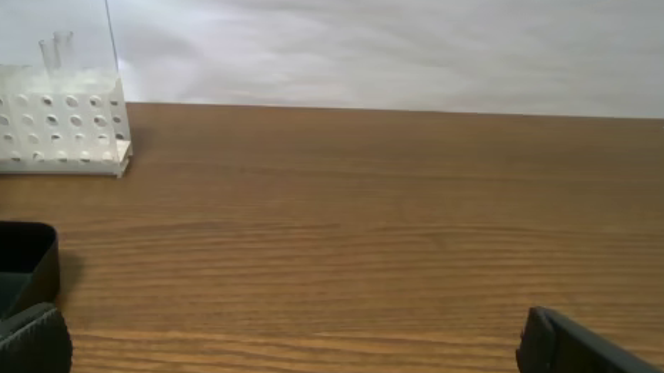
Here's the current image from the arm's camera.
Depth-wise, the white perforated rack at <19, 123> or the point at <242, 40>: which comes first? The white perforated rack at <19, 123>.
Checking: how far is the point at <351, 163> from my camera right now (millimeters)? 508 mm.
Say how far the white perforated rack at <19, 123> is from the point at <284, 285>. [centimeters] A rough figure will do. 29 cm.
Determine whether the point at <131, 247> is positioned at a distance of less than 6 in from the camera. No.
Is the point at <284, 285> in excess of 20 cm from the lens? Yes.
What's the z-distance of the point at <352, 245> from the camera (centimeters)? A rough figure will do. 39 cm.
